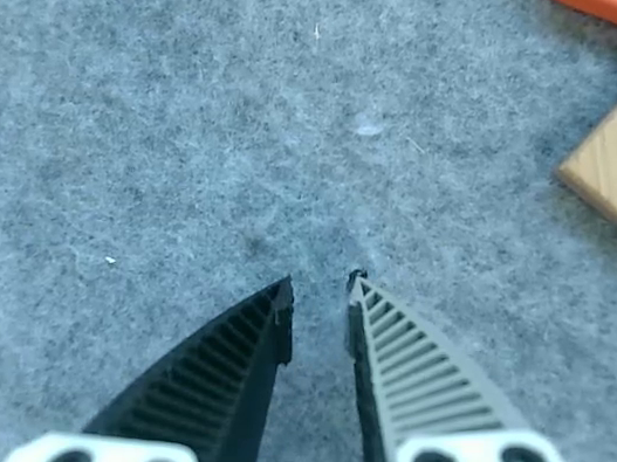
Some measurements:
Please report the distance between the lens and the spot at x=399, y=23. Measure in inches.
5 in.
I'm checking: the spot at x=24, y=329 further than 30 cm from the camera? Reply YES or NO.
NO.
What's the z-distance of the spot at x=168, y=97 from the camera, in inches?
6 in.
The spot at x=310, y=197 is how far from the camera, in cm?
14 cm.
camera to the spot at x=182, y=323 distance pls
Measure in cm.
14 cm.
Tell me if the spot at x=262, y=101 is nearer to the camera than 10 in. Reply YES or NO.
YES.
